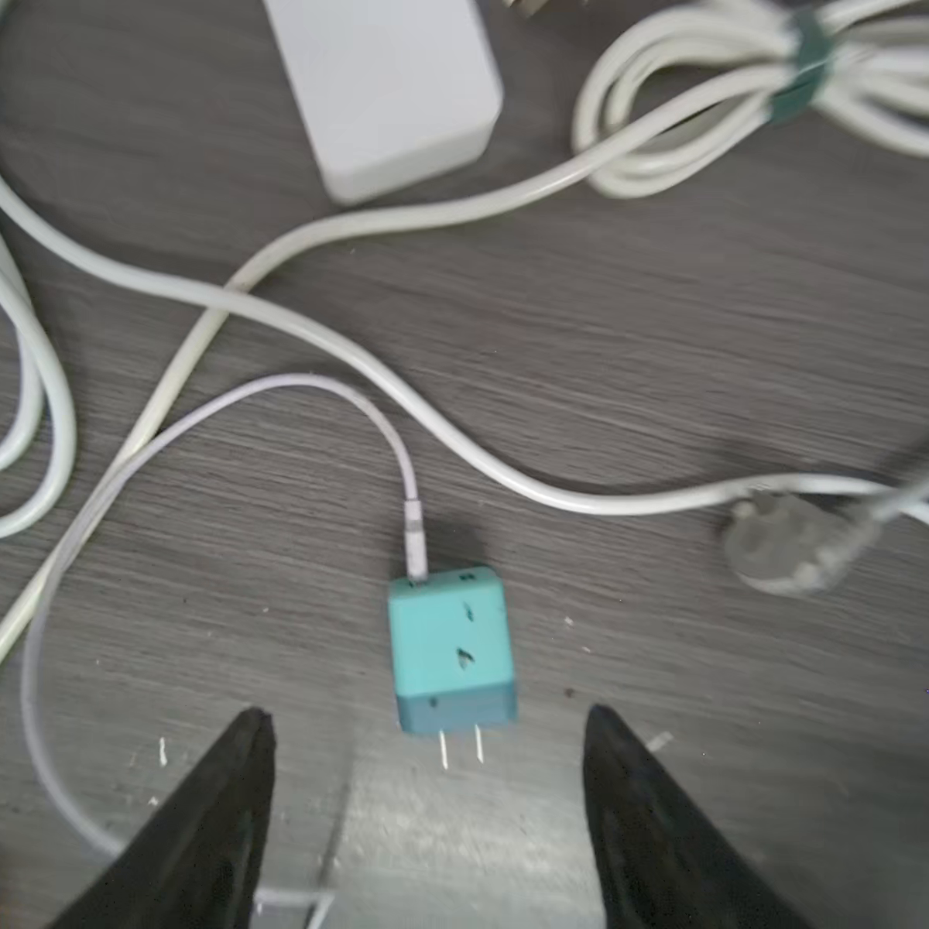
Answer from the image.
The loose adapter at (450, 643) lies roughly 77 millimeters from the fingertips.
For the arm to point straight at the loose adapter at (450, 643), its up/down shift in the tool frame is 43 millimeters down.
